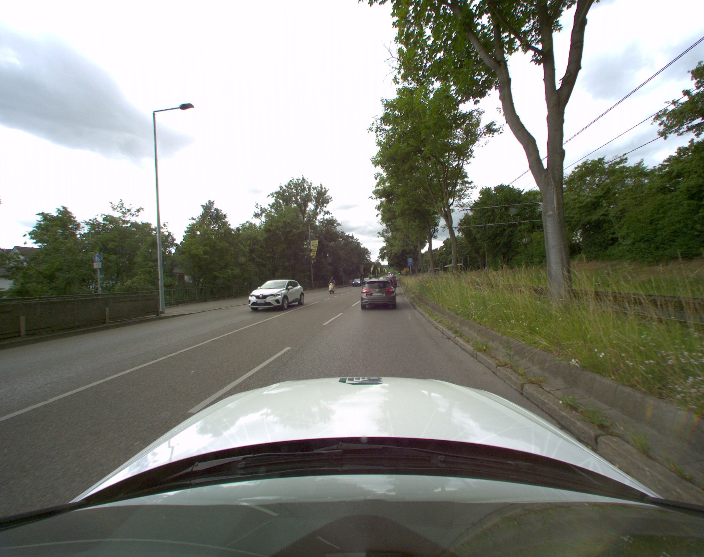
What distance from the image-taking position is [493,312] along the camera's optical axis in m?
5.75

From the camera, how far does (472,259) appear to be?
6503 centimetres

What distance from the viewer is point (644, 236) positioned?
17208mm

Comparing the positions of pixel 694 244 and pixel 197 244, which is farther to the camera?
pixel 197 244

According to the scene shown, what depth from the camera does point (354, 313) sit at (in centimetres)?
1134

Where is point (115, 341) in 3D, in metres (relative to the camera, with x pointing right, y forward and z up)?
(-6.36, 6.95, -1.67)

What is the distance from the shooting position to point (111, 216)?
897 inches

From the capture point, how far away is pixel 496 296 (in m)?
6.74

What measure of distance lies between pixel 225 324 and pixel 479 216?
130 feet

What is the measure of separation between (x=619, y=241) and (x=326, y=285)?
38817mm

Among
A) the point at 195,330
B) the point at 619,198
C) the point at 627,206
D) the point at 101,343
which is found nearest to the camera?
the point at 101,343

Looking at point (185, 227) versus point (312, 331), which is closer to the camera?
point (312, 331)

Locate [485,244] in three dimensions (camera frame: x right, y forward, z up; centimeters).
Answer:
(2187, 4477, 535)

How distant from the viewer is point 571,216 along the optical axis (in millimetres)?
23339

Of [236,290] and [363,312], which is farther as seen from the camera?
[236,290]

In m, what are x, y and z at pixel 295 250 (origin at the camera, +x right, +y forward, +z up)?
(-8.91, 38.33, 3.77)

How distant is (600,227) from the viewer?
22035 millimetres

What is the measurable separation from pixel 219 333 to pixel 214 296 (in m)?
17.8

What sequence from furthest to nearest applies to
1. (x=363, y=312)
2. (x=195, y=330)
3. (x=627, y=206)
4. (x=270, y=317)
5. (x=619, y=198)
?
1. (x=619, y=198)
2. (x=627, y=206)
3. (x=363, y=312)
4. (x=270, y=317)
5. (x=195, y=330)

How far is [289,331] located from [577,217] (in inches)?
1039

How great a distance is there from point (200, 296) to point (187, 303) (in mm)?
3489

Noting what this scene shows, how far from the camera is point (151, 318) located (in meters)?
10.4

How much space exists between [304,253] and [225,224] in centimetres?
1128
